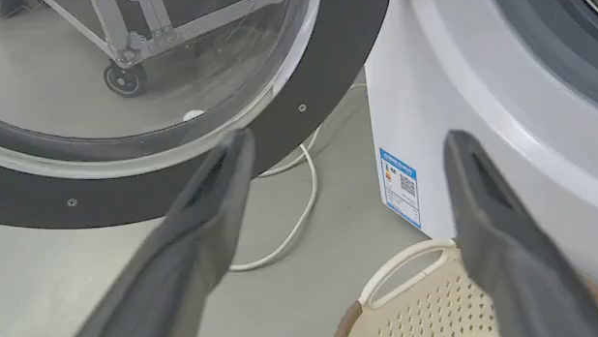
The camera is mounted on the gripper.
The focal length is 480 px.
- Depth reading at pixel (514, 103), in centimetres?
- Seen from the camera, pixel (514, 103) lies at a depth of 42.2cm.
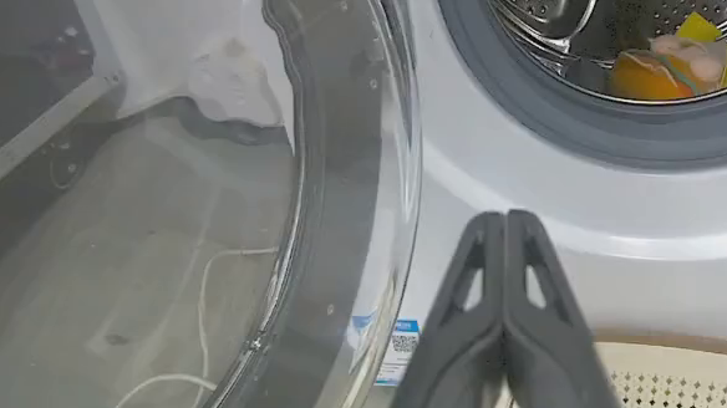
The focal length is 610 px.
- Depth reading at pixel (669, 321), in centimetres?
- Seen from the camera, pixel (669, 321) lies at a depth of 51.2cm.
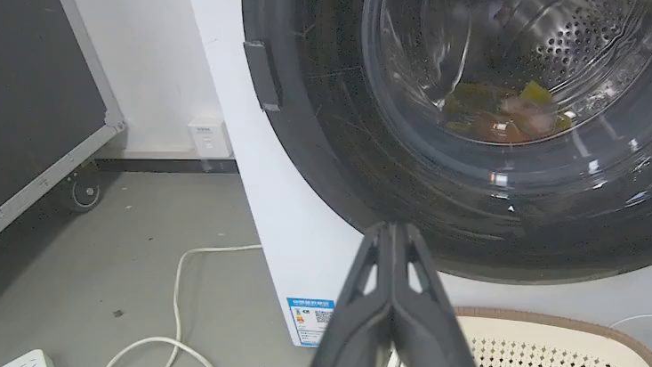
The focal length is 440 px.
- Depth reading at pixel (446, 19), in centimetres?
- Seen from the camera, pixel (446, 19) lies at a depth of 40.4cm.
